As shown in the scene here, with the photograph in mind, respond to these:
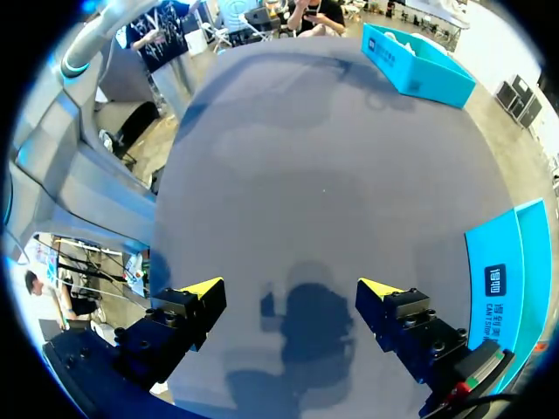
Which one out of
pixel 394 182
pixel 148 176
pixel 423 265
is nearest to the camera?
pixel 423 265

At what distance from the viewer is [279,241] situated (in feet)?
0.927

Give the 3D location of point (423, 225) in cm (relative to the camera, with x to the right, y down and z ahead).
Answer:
(23.1, 1.9, 26.3)

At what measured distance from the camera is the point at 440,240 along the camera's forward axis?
9.82 inches

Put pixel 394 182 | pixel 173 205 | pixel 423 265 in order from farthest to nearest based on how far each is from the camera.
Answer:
1. pixel 173 205
2. pixel 394 182
3. pixel 423 265

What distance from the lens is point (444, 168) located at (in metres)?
0.292

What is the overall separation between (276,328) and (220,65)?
88.9 centimetres

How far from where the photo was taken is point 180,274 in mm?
279

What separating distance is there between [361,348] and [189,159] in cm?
50.2

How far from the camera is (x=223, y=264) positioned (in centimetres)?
27.9

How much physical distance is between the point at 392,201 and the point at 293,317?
0.818 ft

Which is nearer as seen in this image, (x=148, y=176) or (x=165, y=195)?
(x=165, y=195)

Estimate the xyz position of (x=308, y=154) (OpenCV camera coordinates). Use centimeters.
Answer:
(3.2, -11.3, 32.9)

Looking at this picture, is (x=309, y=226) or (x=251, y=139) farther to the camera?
(x=251, y=139)

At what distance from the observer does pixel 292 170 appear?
32.1cm

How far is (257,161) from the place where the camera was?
33.6cm

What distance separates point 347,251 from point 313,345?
155 millimetres

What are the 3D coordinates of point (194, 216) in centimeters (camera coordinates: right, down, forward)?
(-18.4, 0.2, 31.4)

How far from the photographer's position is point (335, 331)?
22.9cm

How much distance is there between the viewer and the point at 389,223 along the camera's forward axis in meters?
0.272

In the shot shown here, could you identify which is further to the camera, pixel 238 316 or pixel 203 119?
pixel 203 119

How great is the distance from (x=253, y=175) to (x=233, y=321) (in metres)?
0.257

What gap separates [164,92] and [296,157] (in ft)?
5.020
